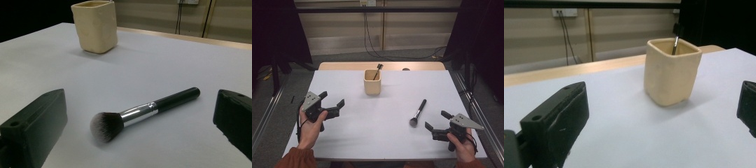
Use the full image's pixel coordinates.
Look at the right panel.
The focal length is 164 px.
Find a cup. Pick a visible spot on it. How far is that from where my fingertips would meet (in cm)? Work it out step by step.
Where the fingertips would meet: at (660, 88), depth ≈ 11.4 cm
Cup: at (671, 72), depth ≈ 26.9 cm
Forward = object depth - fingertip depth = 26.9 - 11.4 = 15.5 cm
Right of the fingertips ≈ 3.1 cm
Down from the fingertips ≈ -1.6 cm
Distance = √(forward² + right² + down²) = √(15.5² + 3.1² + (-1.6)²) = 15.9 cm
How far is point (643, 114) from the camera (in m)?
0.294
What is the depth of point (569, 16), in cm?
126.6
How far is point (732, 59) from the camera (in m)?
0.554
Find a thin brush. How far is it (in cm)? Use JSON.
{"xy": [676, 44], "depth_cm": 32.8}
